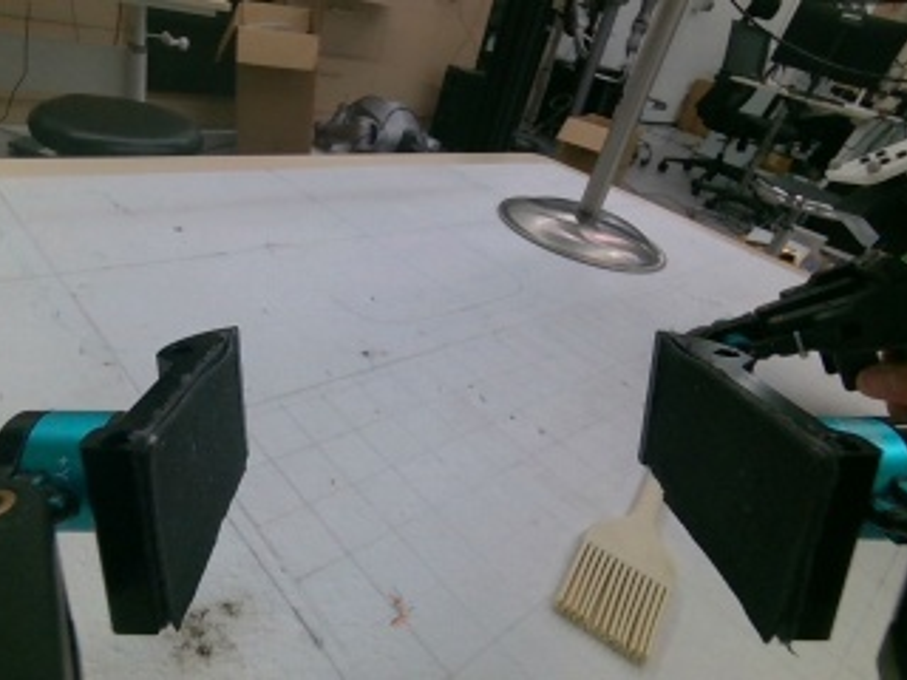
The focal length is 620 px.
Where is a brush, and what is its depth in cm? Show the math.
Pixel: (616, 587)
Endpoints: (582, 539), (672, 581)
Apparent span = sqrt((672 - 582)**2 + (581 - 539)**2) = 99 px
Physical span ~ 3.4 cm
Distance = focal length * physical span / apparent span = 620 * 3.4 / 99 = 21.3 cm
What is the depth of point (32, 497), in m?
0.064
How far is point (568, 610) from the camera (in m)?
0.197
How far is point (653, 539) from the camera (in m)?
0.234
